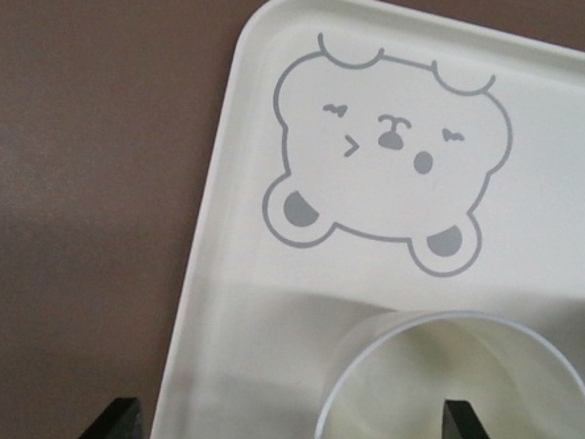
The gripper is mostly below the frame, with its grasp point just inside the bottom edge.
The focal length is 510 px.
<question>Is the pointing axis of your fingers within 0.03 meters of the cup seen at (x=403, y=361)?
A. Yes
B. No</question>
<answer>B.</answer>
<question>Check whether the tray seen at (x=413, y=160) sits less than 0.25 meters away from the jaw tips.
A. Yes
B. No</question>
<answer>A.</answer>
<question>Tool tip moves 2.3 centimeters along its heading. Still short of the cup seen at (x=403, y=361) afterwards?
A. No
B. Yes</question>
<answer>B.</answer>
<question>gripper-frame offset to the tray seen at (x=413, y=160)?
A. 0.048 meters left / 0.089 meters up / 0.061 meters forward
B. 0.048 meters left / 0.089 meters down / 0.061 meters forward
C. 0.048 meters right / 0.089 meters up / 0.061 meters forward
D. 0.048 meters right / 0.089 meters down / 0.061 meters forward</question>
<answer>C.</answer>
